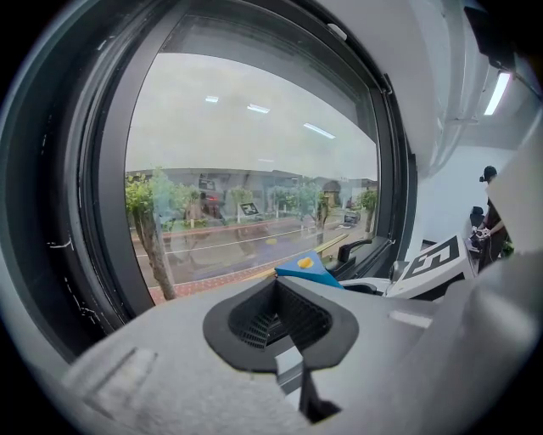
Can you tell if the spot at x=390, y=193 is more than 80 centimetres away from the camera? Yes or no? -> No.
Taking depth into account, what's the distance between the spot at x=390, y=193 and the spot at x=256, y=325 (cm)? -> 65.1
Is the spot at x=222, y=300 nearer to the camera than the spot at x=385, y=194, or the other way round? -> spot at x=222, y=300
I'm trying to figure out if the spot at x=320, y=270 or the spot at x=256, y=325 is closer to the camera. Which? -> spot at x=256, y=325
Give the depth of the spot at x=282, y=271 relative to the camera. Use cm. -> 18.7
